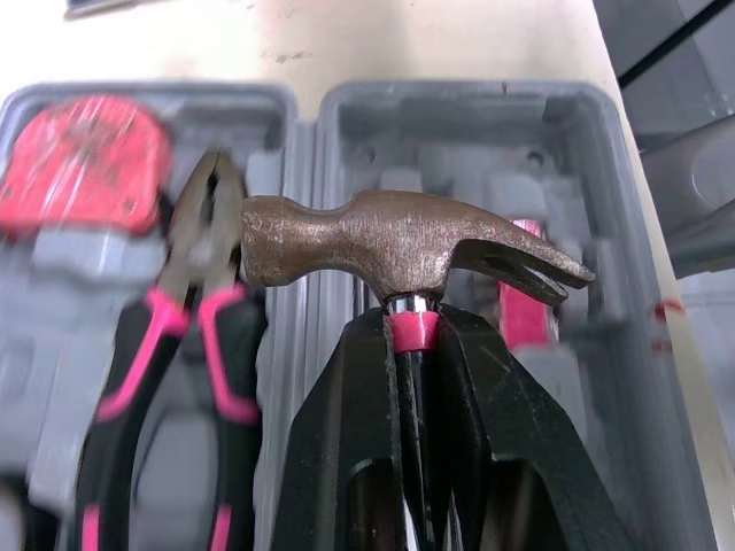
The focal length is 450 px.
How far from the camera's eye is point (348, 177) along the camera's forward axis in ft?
0.581

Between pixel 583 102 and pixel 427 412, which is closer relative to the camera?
pixel 427 412

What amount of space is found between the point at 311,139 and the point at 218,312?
0.076 metres

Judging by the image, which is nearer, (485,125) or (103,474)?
(103,474)

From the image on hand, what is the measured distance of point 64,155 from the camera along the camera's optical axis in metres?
0.174

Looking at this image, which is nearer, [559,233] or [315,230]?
[315,230]

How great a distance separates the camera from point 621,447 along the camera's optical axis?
148 millimetres

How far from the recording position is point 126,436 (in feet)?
0.469

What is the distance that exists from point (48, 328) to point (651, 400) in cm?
21.2

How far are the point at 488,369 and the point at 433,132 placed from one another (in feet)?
0.451

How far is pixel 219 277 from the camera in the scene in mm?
157

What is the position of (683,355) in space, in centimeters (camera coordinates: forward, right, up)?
(17.0, 11.8, -2.9)

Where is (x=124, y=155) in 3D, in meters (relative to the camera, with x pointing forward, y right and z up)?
(0.173, -0.096, 0.047)

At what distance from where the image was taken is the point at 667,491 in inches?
5.43

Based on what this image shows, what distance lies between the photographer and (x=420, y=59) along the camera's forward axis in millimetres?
214

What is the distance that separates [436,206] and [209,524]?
0.119 meters

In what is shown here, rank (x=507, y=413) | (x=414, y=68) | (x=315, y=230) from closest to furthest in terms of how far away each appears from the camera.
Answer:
1. (x=507, y=413)
2. (x=315, y=230)
3. (x=414, y=68)

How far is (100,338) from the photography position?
0.528ft

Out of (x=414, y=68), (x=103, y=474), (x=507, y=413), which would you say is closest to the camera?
(x=507, y=413)

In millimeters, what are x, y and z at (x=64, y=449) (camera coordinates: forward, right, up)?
(145, -101, -56)

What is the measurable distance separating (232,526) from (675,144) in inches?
13.04

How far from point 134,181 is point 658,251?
0.209 metres

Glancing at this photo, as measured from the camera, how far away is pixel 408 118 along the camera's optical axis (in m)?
0.184
